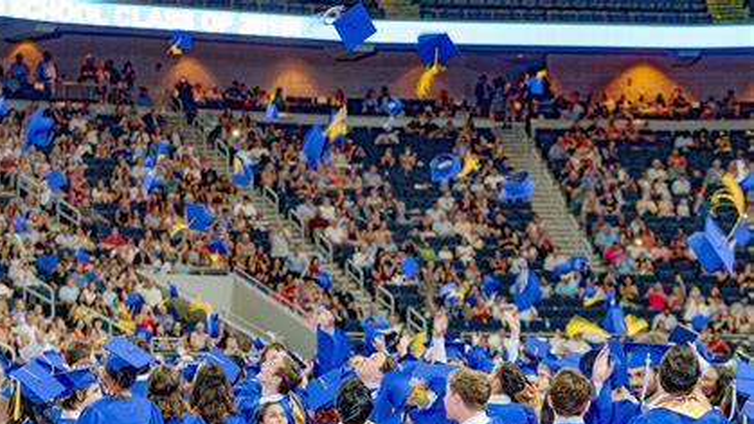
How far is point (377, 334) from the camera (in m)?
14.05
